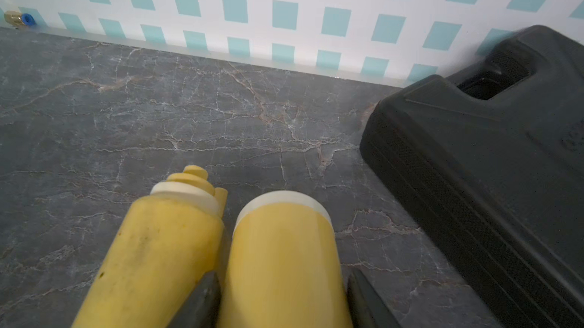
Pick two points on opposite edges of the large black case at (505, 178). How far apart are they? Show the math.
Physical size: about 22.6 cm
Edges: (505, 40), (505, 325)
Size in the image = 325 - 40 = 285 px
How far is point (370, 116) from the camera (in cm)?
19.9
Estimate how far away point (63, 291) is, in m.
0.163
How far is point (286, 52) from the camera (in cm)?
33.4
